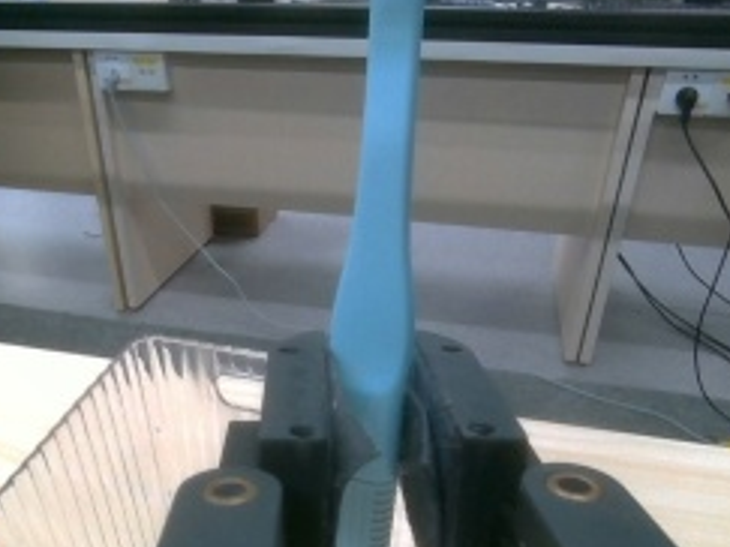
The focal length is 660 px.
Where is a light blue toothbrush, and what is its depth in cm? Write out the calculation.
Location: (371, 335)
Edge pixels: (331, 326), (412, 330)
Size in pixels = √((412 - 331)² + (330 - 326)²) = 81 px
Physical size ≈ 1.1 cm
Distance from the camera = focal length × physical size / size in pixels = 660 × 1.1 / 81 = 9.0 cm
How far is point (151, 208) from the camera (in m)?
1.74
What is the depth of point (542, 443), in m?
0.34
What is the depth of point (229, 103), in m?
1.45
